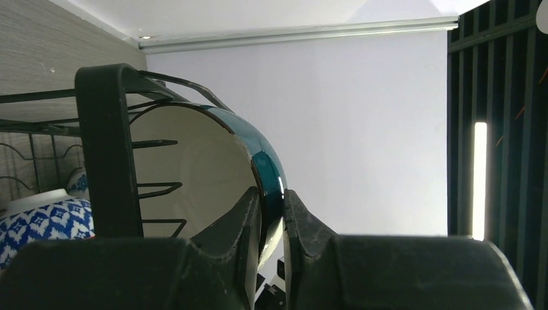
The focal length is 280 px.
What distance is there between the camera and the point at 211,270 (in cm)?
4.7

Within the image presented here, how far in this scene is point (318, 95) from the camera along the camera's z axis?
2.810 ft

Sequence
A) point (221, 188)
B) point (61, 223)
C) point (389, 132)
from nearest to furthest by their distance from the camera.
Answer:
point (221, 188)
point (61, 223)
point (389, 132)

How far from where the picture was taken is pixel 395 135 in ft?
2.923

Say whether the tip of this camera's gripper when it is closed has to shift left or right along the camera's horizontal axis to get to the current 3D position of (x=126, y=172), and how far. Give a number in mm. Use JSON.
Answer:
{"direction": "left", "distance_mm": 57}

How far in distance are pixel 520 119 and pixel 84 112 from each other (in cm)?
264.9

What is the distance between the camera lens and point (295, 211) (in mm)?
100

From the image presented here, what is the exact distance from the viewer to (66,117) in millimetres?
430

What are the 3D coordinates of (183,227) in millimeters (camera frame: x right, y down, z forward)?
(-60, 46, 183)

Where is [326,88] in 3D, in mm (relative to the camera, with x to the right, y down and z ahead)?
(162, -209, 855)

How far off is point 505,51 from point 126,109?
109.21 inches

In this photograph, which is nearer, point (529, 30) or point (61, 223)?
point (61, 223)

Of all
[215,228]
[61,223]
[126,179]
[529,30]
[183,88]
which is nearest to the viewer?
[215,228]

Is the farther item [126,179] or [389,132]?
[389,132]

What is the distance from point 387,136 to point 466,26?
85.70 inches

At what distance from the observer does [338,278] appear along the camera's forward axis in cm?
3.4

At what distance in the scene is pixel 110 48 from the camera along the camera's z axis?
1.913ft

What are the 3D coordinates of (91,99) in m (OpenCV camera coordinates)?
(-0.072, -0.023, 0.110)

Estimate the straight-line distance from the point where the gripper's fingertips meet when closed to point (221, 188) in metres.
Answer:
0.038

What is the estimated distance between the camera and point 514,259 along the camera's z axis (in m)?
2.120

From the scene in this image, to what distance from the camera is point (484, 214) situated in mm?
2289

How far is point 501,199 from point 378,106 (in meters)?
2.040

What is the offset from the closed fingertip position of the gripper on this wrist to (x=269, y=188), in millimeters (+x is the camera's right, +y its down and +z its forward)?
(0, -3, -18)

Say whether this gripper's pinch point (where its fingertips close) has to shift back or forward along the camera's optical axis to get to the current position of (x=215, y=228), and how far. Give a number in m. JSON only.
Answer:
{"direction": "back", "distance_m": 0.065}

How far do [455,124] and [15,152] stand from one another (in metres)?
2.987

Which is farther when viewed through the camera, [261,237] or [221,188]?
[221,188]

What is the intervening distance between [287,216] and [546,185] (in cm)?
260.1
